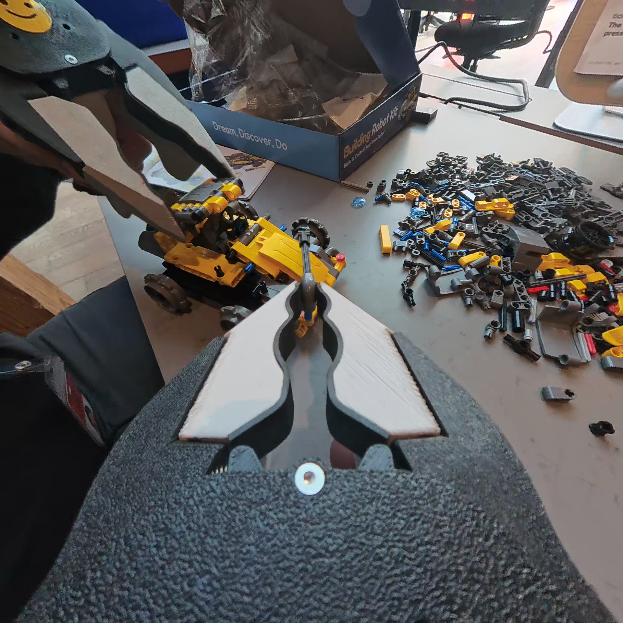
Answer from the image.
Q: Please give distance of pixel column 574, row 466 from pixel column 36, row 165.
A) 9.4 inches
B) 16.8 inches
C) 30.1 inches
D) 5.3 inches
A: B
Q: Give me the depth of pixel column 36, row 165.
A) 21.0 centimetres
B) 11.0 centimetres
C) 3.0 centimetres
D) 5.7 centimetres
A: A
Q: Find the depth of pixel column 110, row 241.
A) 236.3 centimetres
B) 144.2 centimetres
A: B
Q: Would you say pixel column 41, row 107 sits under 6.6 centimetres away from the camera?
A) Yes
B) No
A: B
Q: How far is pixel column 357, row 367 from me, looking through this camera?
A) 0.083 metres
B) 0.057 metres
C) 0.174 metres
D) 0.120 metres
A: A
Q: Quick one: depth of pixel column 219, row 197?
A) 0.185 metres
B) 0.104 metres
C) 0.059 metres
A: A
